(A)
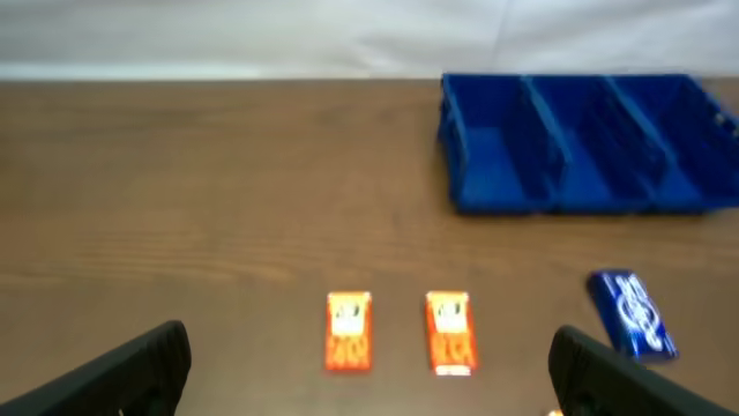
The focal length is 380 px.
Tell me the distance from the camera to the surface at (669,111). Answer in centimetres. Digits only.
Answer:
44.8
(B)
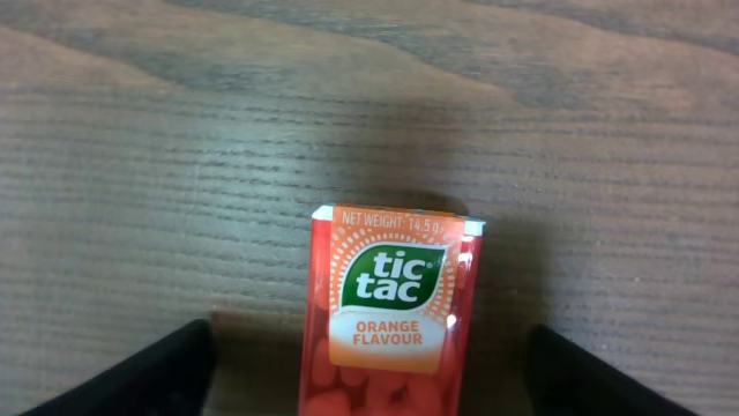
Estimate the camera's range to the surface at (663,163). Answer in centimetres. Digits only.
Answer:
9.4
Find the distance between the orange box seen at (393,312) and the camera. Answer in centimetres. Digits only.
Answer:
8.1
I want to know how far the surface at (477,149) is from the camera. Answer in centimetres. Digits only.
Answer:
9.5
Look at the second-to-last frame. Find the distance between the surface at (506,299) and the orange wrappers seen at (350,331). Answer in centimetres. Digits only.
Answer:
14.5
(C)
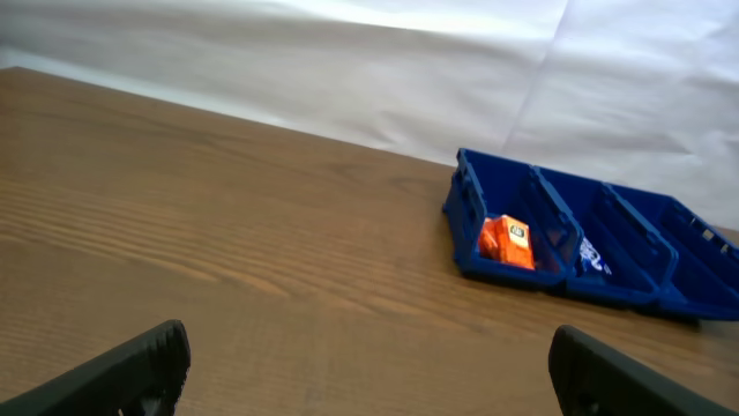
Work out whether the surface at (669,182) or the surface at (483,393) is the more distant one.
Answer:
surface at (669,182)
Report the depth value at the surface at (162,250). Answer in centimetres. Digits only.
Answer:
33.4
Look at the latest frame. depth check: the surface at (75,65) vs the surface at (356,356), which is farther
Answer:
surface at (75,65)
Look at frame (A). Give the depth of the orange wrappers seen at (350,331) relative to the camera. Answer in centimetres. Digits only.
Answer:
31.1
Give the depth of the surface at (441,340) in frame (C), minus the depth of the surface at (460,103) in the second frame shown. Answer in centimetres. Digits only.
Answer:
22.2
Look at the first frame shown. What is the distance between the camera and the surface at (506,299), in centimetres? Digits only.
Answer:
33.9
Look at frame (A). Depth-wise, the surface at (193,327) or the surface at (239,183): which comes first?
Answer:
surface at (193,327)
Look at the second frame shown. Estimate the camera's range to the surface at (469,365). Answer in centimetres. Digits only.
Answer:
9.7
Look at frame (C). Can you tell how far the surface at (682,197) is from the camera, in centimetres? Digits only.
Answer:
61.7
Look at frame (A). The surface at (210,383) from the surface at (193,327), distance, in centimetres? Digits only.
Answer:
5.3
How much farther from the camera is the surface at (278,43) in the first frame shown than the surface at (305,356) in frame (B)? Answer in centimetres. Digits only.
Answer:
44.9
